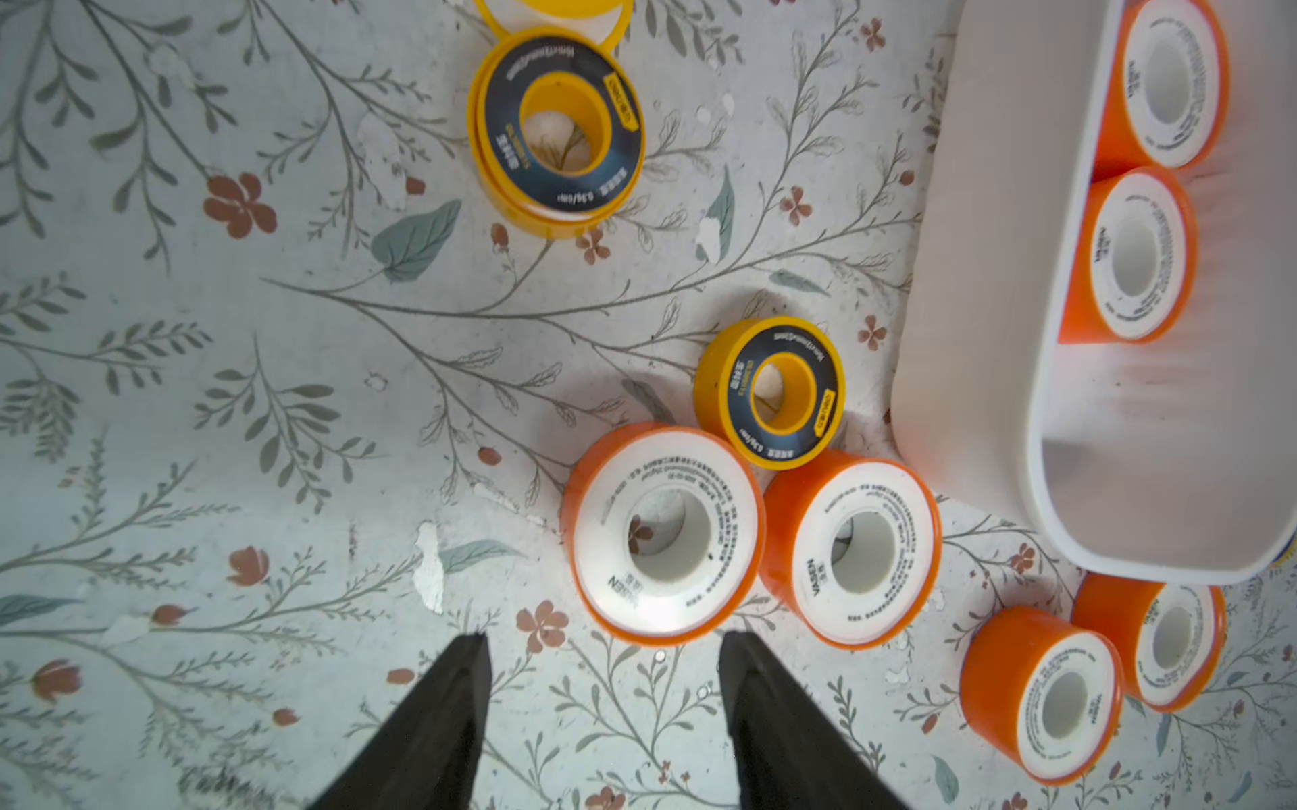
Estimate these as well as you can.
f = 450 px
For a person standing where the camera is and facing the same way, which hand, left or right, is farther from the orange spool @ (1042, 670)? Left
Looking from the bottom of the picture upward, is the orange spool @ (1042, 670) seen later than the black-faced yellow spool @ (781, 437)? No
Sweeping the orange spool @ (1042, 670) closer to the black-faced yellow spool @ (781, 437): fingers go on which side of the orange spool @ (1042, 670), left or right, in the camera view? Right
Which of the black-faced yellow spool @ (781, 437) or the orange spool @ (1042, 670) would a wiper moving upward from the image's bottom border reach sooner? The orange spool
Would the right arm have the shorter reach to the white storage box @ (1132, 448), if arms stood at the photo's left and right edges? Yes
